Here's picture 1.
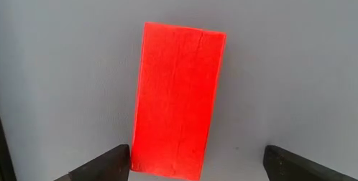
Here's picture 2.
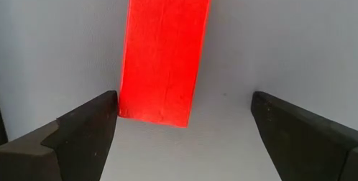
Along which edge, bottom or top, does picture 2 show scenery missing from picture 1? Bottom.
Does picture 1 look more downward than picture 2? No.
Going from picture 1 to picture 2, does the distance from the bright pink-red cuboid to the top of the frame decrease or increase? Decrease.
